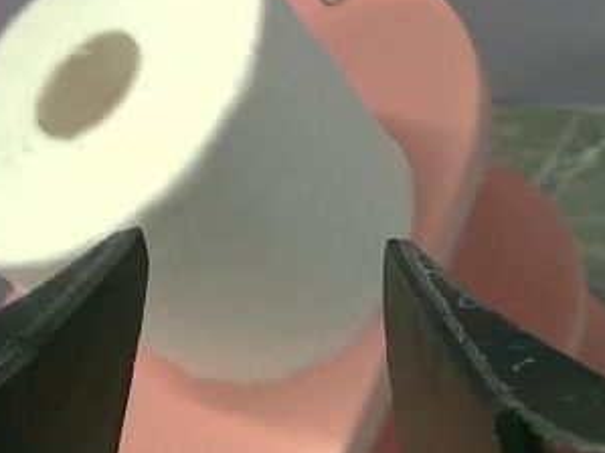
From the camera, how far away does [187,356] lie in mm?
245

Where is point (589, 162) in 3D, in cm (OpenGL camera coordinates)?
(23.4, 5.2, -64.4)

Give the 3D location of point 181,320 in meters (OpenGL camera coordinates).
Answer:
(-0.033, -0.025, -0.220)

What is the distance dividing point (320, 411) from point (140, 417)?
0.070 meters

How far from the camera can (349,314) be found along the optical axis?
0.810ft

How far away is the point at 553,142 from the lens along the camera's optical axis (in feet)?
2.191

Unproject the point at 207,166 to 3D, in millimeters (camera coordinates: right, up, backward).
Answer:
(-22, 14, -183)

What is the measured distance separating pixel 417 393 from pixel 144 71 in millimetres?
126

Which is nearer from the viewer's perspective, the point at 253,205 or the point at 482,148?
the point at 253,205

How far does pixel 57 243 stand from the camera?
0.617 feet

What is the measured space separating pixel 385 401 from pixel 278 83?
0.365 ft

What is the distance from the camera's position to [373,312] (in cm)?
25.4

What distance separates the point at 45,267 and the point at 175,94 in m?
0.052

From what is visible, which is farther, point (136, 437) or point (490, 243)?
point (490, 243)

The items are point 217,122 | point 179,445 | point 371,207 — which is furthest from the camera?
point 179,445

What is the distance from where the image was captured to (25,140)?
0.698ft

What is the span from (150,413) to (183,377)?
17 mm

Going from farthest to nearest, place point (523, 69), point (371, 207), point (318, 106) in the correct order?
1. point (523, 69)
2. point (371, 207)
3. point (318, 106)

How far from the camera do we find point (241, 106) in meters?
0.185

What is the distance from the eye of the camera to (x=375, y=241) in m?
0.243

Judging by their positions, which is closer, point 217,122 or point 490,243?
point 217,122

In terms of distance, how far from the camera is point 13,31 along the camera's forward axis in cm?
24.5

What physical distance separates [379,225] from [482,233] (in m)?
0.206
